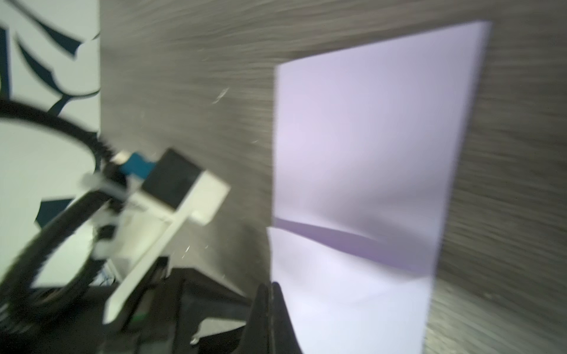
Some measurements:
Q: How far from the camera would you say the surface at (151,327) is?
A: approx. 0.109 metres
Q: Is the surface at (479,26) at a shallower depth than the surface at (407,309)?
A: yes
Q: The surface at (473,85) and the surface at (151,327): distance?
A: approx. 0.192 metres
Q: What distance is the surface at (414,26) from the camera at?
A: approx. 0.096 metres
